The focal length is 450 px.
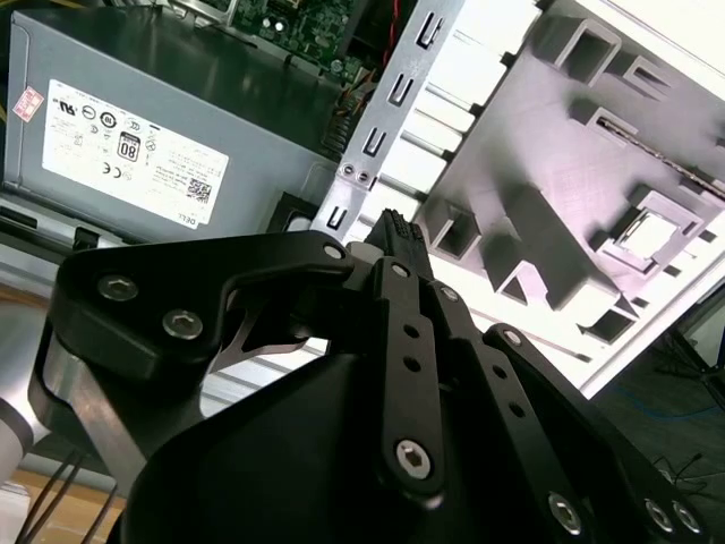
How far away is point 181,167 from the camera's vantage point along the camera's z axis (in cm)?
20.1

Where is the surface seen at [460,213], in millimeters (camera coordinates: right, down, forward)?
(80, -45, 365)

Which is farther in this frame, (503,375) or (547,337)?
(547,337)

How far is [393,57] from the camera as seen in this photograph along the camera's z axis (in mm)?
161

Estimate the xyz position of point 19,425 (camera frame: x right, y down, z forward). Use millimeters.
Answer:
(-299, 137, 388)

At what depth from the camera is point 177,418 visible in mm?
73

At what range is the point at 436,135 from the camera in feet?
1.135

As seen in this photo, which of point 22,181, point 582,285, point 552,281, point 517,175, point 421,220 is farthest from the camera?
point 421,220

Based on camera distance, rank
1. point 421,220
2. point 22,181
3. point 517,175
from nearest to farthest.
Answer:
point 22,181 < point 517,175 < point 421,220

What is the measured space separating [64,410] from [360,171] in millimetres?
134

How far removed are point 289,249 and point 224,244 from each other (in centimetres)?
1.6

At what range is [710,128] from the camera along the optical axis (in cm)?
33.0

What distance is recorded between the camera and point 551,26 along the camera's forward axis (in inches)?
11.65

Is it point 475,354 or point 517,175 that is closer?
point 475,354

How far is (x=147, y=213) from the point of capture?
214 mm

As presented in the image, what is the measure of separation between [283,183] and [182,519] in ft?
0.551

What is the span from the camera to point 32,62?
0.590 ft

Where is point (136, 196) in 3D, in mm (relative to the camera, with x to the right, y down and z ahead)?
(-106, -34, 210)

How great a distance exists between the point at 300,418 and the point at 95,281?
0.136ft

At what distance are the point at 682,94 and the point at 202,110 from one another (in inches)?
12.97

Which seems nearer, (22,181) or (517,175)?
(22,181)

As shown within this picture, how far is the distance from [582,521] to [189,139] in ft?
0.632

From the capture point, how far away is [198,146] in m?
0.196
